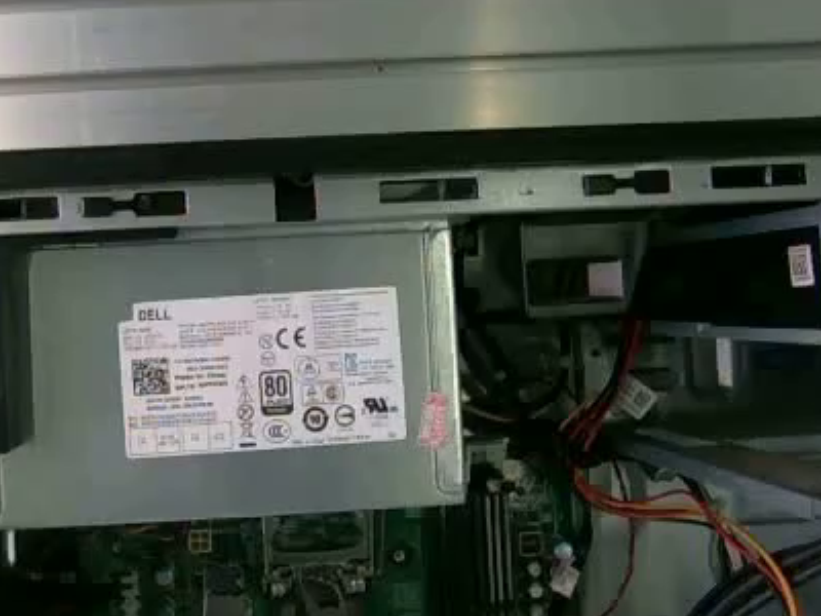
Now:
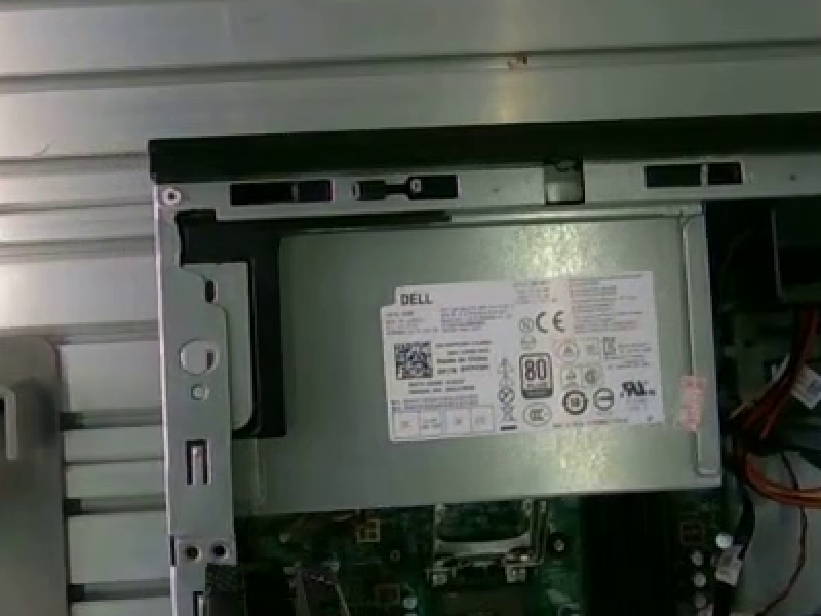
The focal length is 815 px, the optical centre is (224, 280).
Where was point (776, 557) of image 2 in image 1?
[610, 568]
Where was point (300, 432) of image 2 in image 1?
[37, 448]
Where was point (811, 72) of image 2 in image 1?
[665, 80]
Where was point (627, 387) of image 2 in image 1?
[368, 403]
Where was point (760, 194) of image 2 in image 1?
[497, 209]
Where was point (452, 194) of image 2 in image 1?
[180, 210]
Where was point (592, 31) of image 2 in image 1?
[444, 39]
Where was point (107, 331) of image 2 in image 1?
out of view
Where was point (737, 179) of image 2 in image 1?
[474, 194]
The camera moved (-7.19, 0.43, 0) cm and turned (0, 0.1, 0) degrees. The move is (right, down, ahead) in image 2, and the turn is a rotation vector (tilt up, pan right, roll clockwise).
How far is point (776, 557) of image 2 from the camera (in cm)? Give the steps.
Match in image 1: (610, 568)
Lens distortion: too large to triangulate
Estimated depth: about 35.4 cm
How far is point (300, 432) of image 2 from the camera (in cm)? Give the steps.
Match in image 1: (37, 448)
Lens distortion: small
Corrected for the turn = (37, 448) rotated by (0, -0.1, 0) degrees = (36, 448)
Disparity in x = 36 - 300 = -264 px
Pixels from centre = 36 - 224 = -188 px
Depth = (focal length * move right - pixels from centre * move ahead) / disparity = (815 * (-7.19) - (-188) * 0) / (-264) = (-5859.85 - 0) / (-264) = -5859.85 / (-264) = 22.2 cm
